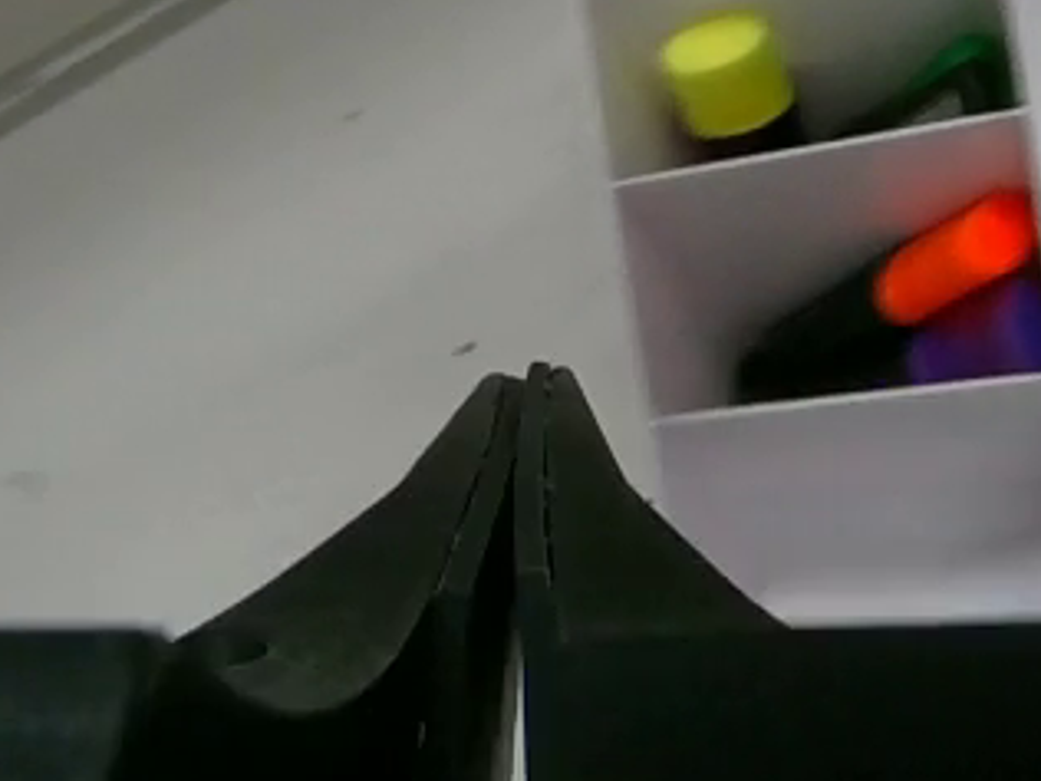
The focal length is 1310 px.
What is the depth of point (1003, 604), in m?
0.34
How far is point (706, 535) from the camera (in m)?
0.34
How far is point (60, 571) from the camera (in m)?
0.46
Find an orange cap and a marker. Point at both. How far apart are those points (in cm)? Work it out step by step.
Orange cap: pixel (983, 238), depth: about 29.0 cm
Marker: pixel (726, 74), depth: about 31.1 cm
Difference across the image: about 6.7 cm
Depth difference = 31.1 - 29.0 = 2.1 cm
Straight-line distance = sqrt(difference across the image^2 + depth difference^2) = sqrt(6.7^2 + 2.1^2) = 7.0 cm
